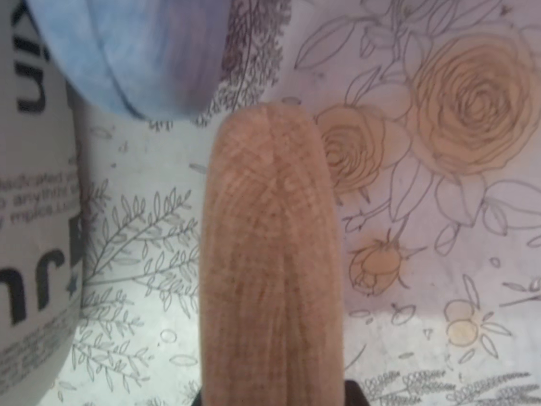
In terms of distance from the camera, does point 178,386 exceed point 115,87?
Yes.
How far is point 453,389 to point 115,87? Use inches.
5.3 in.
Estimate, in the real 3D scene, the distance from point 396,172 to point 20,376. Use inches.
4.8 in.
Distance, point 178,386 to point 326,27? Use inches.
5.3 in.
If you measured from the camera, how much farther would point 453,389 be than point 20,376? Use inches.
0.8 in.
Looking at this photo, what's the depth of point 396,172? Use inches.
4.0 in.
